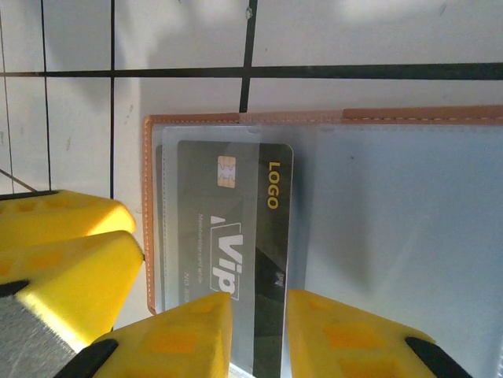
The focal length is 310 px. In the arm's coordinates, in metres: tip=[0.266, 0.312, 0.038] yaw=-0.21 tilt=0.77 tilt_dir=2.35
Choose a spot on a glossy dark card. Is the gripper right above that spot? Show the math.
Glossy dark card: pixel (235, 229)
Spot straight below the gripper: (283, 292)
Gap right in the picture ≈ -0.018 m
Gap up in the picture ≈ 0.020 m
Picture right, in the arm's axes = (cos(yaw), sin(yaw)) = (cos(-0.21), sin(-0.21)) = (0.978, -0.208)
Picture up, in the arm's axes = (-sin(yaw), cos(yaw)) = (0.208, 0.978)
Move = gap right * picture right + gap up * picture up = -0.018 * (0.978, -0.208) + 0.020 * (0.208, 0.978) = (-0.013, 0.023) m
Target = tip + move = (0.266, 0.312) + (-0.013, 0.023) = (0.253, 0.335) m
Length of the move = sqrt((-0.013)^2 + 0.023^2) = 0.026 m
Lined up (within 0.02 m)? 0.026 >= 0.02, so no
